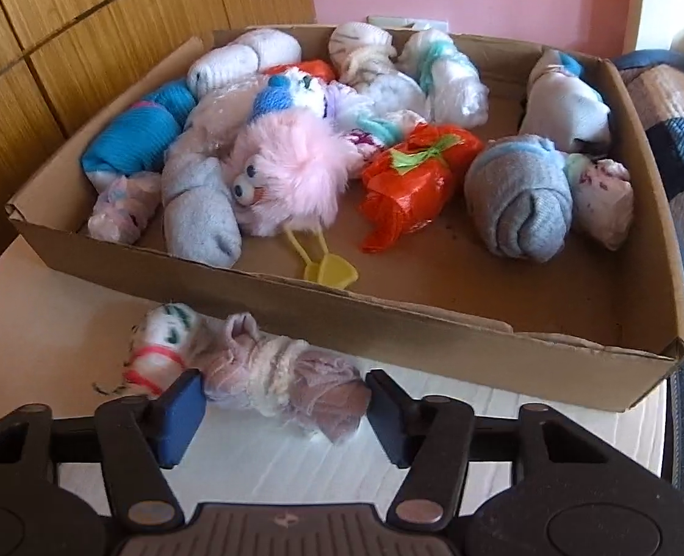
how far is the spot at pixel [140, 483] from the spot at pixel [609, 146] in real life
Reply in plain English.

The distance from the spot at pixel [609, 146] to the spot at pixel [140, 483] is 235 mm.

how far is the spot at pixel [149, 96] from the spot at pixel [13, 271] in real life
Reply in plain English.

The distance from the spot at pixel [13, 271] to the spot at pixel [149, 96] is 141 mm.

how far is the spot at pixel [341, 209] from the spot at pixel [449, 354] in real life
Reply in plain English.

The distance from the spot at pixel [449, 354] to the spot at pixel [341, 209] is 88 mm.

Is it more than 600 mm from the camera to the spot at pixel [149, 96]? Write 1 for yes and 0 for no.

0

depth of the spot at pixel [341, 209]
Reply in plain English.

The scene depth at the spot at pixel [341, 209] is 204 mm.

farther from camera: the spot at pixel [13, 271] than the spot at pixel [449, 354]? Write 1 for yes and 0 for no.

1

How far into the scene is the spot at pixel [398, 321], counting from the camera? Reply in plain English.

Relative to the camera, the spot at pixel [398, 321] sits at a depth of 139 mm.

